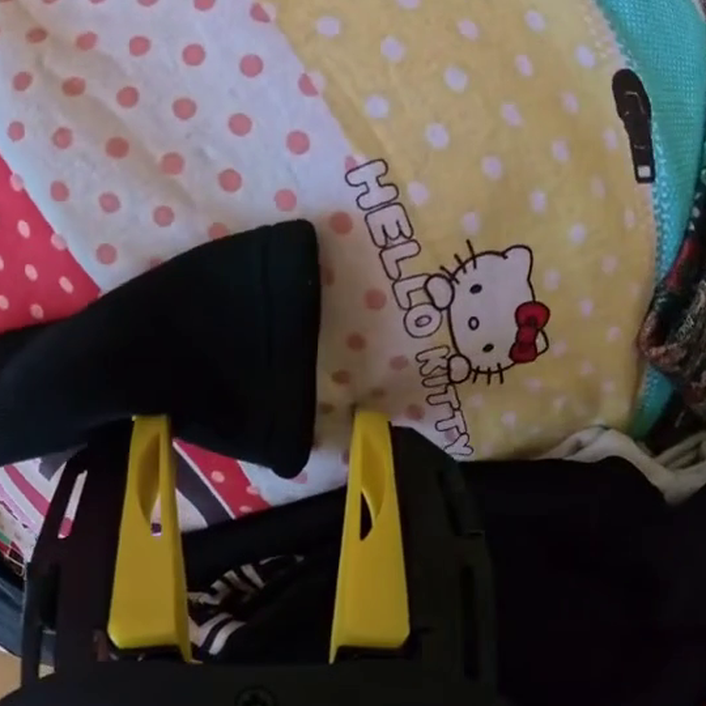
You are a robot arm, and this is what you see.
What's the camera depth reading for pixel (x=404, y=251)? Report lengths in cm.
Seen from the camera, pixel (x=404, y=251) lies at a depth of 11.4 centimeters.
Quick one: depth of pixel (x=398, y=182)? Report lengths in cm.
The range from the camera to pixel (x=398, y=182) is 10.4 centimeters.
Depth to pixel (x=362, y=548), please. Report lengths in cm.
Along the camera's viewing axis, pixel (x=362, y=548) is 7.2 centimeters out.
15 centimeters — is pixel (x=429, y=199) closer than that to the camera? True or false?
True
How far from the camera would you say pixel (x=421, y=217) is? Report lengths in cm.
From the lens, pixel (x=421, y=217) is about 10.9 centimeters away.
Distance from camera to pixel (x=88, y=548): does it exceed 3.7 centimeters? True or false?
True
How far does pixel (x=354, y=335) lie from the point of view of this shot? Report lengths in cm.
The image puts pixel (x=354, y=335) at a depth of 12.4 centimeters.
